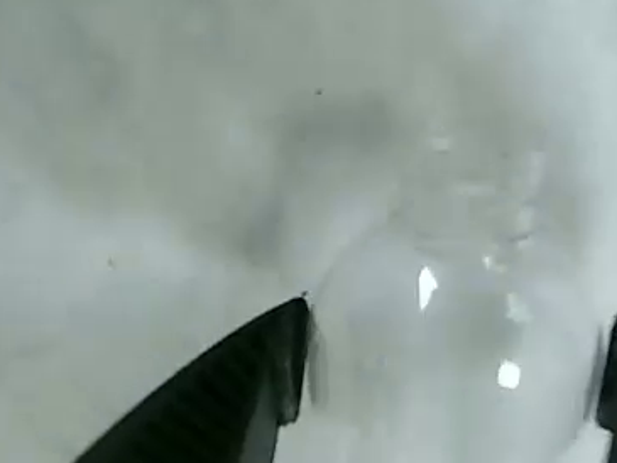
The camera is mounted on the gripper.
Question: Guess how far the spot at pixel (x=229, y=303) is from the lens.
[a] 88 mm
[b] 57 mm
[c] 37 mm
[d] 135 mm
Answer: [d]

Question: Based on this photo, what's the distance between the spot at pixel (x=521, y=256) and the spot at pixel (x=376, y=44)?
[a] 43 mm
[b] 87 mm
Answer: [a]

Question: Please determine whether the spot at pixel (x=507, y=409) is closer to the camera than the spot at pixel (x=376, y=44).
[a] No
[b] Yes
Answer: [a]

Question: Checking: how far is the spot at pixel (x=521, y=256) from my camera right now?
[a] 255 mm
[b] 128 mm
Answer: [b]

